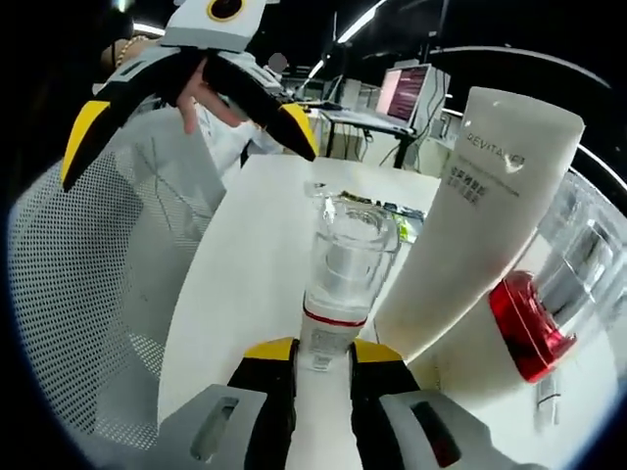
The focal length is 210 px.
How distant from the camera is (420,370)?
0.245ft

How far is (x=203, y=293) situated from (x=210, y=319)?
31 millimetres

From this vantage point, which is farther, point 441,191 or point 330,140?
point 330,140

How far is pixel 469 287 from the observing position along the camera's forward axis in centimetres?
6.3

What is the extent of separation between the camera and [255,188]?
0.347 metres

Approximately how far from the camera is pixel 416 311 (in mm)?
93

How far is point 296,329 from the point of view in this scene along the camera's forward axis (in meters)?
0.161

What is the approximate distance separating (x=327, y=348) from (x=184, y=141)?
33.2cm

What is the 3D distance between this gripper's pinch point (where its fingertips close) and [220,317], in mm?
106

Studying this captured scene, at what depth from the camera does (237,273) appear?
195 millimetres

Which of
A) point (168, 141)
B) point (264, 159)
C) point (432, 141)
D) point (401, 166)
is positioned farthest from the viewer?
point (432, 141)

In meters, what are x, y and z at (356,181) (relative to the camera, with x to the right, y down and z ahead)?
(0.068, -0.140, 0.443)

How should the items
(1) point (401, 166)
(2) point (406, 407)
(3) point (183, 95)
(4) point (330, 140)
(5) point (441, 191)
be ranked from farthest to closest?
(4) point (330, 140), (1) point (401, 166), (3) point (183, 95), (5) point (441, 191), (2) point (406, 407)

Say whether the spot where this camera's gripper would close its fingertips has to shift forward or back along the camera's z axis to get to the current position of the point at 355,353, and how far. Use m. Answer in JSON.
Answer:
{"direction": "back", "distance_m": 0.040}

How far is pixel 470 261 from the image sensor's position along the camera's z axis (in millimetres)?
64

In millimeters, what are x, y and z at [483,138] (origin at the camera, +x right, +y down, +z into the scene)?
(62, -42, 55)

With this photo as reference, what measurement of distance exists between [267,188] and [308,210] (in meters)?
0.100

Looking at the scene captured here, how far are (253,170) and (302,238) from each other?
0.848ft

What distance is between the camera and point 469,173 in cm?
6.5

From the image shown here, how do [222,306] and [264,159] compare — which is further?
[264,159]

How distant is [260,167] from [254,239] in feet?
0.868

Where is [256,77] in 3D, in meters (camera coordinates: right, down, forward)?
(-0.055, -0.131, 0.116)

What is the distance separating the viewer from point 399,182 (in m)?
0.496

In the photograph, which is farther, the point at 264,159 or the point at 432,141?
the point at 432,141

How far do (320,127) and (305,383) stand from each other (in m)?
1.841

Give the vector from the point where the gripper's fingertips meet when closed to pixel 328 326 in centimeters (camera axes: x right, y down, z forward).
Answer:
(-1.0, -2.2, -4.8)

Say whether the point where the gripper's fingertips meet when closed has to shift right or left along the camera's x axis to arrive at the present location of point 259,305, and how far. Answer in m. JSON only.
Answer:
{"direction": "left", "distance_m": 0.071}
